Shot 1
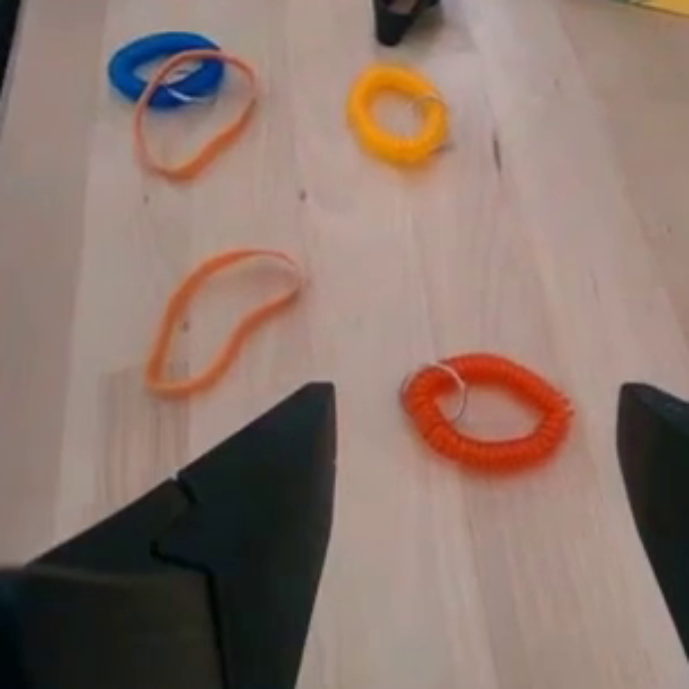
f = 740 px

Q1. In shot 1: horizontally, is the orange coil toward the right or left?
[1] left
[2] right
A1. 2

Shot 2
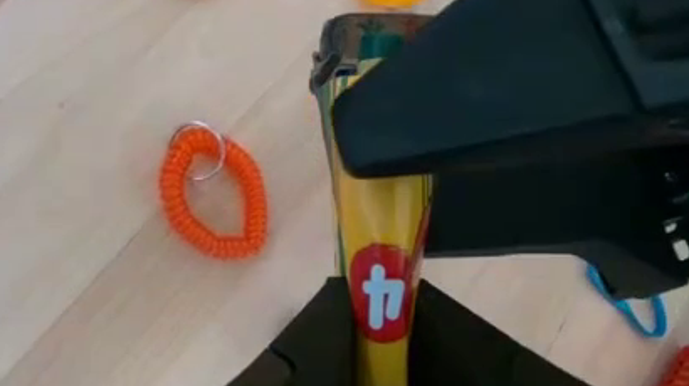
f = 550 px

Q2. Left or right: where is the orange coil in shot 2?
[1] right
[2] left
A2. 2

